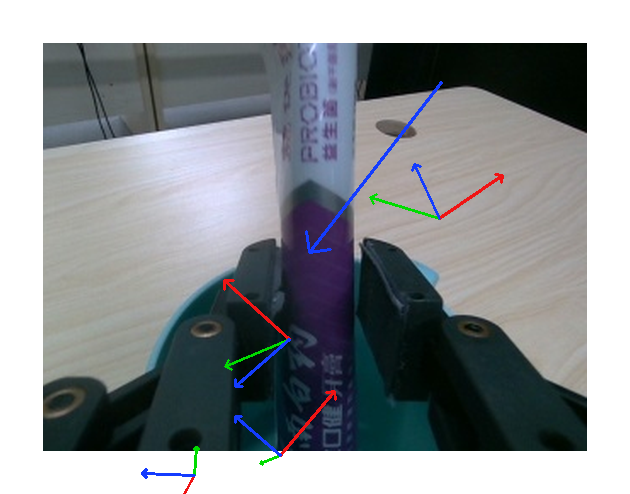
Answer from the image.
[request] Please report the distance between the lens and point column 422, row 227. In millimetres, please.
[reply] 311
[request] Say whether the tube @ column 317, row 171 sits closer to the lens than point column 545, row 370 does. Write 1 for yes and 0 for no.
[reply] 1
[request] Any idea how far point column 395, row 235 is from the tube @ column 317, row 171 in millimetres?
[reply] 224
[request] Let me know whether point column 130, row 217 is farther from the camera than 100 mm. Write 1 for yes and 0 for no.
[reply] 1
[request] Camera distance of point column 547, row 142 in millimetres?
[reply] 475
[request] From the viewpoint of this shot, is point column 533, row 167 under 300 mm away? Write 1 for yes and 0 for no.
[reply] 0
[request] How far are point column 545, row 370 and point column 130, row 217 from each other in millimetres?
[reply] 292
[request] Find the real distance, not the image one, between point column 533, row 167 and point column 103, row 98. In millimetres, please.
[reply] 1261
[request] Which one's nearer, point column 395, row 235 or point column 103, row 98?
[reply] point column 395, row 235
